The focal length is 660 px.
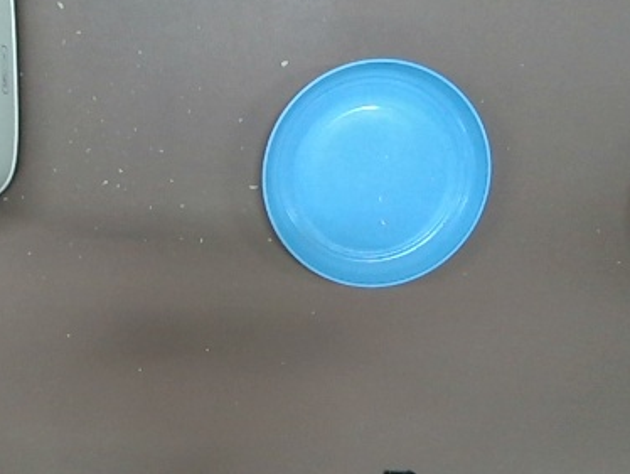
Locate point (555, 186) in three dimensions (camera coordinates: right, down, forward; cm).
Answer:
(21.5, -4.6, 62.3)

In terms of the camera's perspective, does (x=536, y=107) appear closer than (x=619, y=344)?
Yes

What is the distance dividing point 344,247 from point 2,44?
13.17 inches

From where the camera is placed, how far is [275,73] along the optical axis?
0.57 m

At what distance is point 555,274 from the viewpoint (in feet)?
2.11

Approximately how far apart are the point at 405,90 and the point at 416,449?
13.86 inches

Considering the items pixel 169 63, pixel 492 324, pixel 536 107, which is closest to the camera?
pixel 169 63

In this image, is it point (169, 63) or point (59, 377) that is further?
point (59, 377)

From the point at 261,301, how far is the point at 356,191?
13.4 cm

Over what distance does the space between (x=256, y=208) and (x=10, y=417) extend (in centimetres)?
31.8

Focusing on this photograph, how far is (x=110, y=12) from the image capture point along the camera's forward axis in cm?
53.5

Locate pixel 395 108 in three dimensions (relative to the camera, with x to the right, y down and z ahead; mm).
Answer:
(67, -111, 577)

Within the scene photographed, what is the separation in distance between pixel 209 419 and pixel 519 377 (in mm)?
305

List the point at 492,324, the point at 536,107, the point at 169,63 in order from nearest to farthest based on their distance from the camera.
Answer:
the point at 169,63 → the point at 536,107 → the point at 492,324

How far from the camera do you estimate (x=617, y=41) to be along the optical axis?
59.9 centimetres

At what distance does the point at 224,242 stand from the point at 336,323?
0.13 metres

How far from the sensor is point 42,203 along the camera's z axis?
56.4cm

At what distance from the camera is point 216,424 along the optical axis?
2.085 feet

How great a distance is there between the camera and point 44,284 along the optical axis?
22.89 inches

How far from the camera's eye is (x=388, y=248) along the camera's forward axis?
1.986ft

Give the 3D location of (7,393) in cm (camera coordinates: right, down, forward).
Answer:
(-29.8, 15.3, 60.1)

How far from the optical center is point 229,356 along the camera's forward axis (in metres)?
0.62
